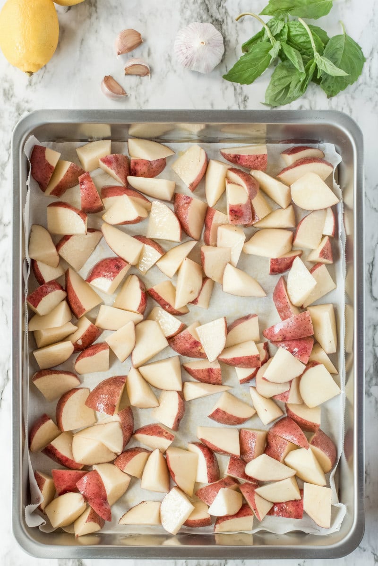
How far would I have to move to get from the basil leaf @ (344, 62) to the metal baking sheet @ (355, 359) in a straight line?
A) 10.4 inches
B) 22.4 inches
A)
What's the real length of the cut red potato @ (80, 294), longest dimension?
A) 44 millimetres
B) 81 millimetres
A)
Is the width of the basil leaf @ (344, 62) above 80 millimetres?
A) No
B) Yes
A)
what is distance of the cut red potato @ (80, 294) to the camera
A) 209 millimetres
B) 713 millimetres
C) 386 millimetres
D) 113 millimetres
B)
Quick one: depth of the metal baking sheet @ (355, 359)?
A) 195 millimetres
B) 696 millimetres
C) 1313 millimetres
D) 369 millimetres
B)
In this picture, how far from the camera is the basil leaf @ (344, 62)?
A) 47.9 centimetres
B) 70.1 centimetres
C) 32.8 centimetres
B)
